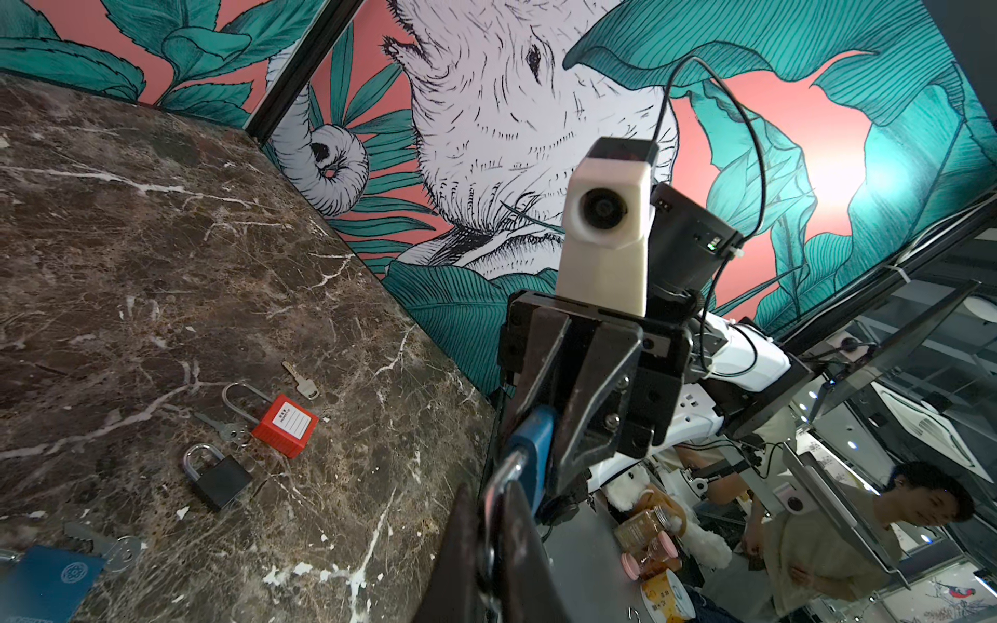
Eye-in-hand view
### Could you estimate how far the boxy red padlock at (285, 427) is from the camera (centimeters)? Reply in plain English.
The boxy red padlock at (285, 427) is at a depth of 33.4 centimeters.

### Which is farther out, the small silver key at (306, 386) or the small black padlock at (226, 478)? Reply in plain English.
Looking at the small silver key at (306, 386) and the small black padlock at (226, 478), the one further back is the small silver key.

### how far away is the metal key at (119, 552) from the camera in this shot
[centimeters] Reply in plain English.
From the lens, the metal key at (119, 552) is about 21.9 centimeters away.

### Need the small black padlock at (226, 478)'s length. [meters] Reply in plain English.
The real-world length of the small black padlock at (226, 478) comes to approximately 0.054 meters.

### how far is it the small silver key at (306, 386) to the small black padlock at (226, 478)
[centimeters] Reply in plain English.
Measured point to point, the small silver key at (306, 386) and the small black padlock at (226, 478) are 13.3 centimeters apart.

